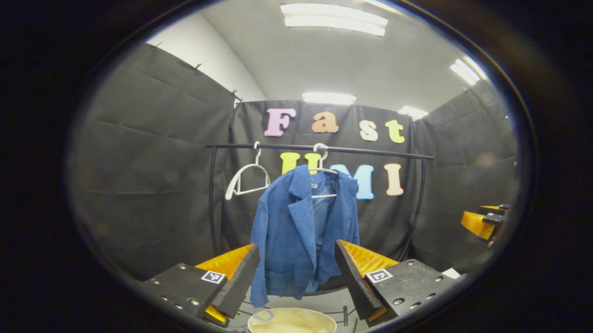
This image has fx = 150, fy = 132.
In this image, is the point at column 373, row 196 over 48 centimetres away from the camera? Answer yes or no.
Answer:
Yes
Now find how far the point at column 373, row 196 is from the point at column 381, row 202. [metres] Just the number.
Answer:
0.092
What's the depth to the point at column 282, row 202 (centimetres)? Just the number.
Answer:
39.0
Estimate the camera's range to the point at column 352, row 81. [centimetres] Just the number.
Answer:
222.5
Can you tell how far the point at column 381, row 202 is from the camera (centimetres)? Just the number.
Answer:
93.3
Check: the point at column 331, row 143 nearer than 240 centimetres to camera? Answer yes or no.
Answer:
Yes
